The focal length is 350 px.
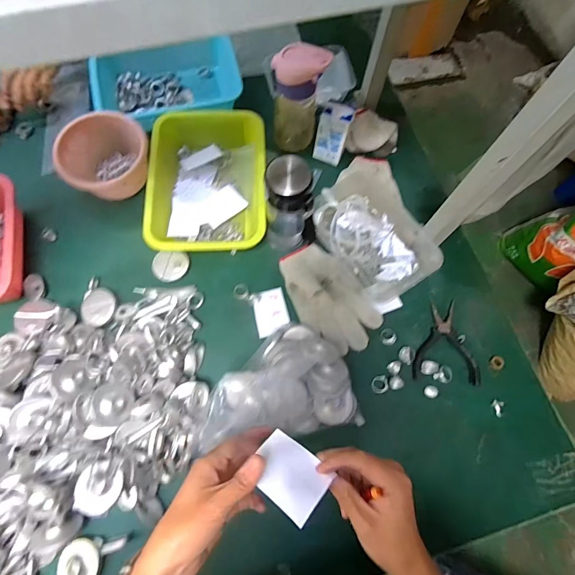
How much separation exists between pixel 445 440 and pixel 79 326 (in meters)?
0.612

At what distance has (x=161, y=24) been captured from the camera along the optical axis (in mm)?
200

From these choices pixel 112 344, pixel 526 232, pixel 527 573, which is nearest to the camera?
pixel 112 344

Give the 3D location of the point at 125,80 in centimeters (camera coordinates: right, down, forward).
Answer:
(-32.9, -42.1, 71.4)

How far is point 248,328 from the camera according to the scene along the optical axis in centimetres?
59.7

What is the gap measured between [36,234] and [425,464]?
0.778 metres

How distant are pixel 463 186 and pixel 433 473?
0.450m

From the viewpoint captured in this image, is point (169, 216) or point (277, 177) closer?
point (277, 177)

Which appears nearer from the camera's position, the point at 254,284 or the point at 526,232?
the point at 254,284

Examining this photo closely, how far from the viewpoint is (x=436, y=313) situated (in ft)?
1.978

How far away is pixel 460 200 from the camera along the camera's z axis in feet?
1.611

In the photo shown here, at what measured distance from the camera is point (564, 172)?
5.288 ft

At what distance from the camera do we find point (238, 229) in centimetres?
64.4

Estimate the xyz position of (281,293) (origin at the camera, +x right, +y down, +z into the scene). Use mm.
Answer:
(-11, 10, 609)

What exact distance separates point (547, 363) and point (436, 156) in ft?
3.592

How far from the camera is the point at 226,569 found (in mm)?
470

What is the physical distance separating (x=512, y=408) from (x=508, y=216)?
47.99 inches

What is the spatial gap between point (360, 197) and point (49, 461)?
25.19 inches

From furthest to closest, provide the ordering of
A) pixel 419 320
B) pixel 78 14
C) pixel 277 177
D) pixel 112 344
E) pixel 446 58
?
1. pixel 446 58
2. pixel 419 320
3. pixel 112 344
4. pixel 277 177
5. pixel 78 14

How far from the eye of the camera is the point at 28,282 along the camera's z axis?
59.4 centimetres

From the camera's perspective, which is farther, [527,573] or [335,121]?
[527,573]

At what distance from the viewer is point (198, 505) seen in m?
0.289

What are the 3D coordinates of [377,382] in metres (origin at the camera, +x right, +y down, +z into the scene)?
(0.144, 0.153, 0.562)
